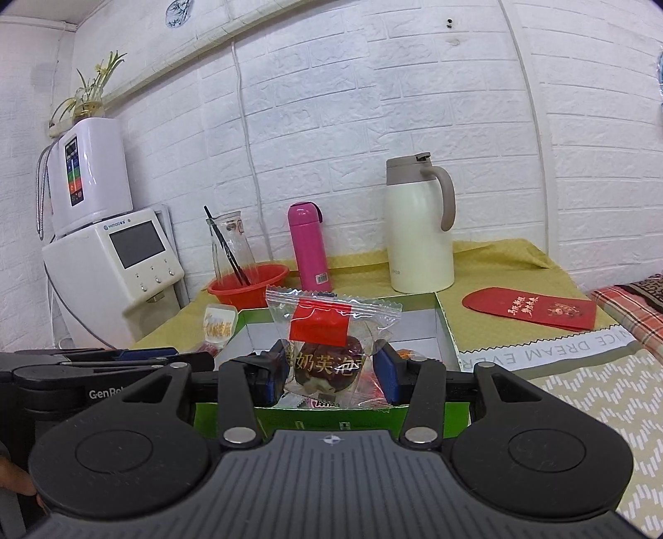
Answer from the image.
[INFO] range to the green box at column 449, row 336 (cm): 28.0
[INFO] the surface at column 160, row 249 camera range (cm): 74.1
